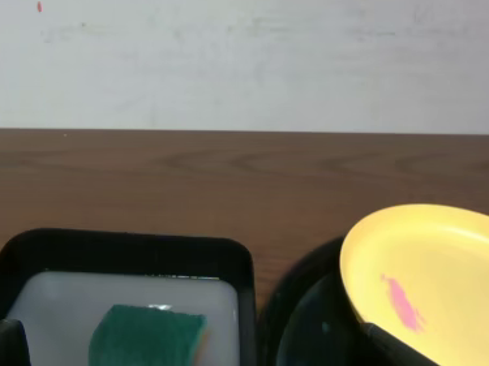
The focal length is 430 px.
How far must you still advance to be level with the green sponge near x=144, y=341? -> 120 mm
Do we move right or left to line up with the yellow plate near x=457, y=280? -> right
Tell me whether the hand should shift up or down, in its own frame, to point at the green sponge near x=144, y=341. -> down
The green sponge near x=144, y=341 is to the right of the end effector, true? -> no
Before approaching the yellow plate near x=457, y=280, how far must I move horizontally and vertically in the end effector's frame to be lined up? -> right by 211 mm / down by 135 mm
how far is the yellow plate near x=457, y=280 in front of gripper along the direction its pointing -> 197 mm
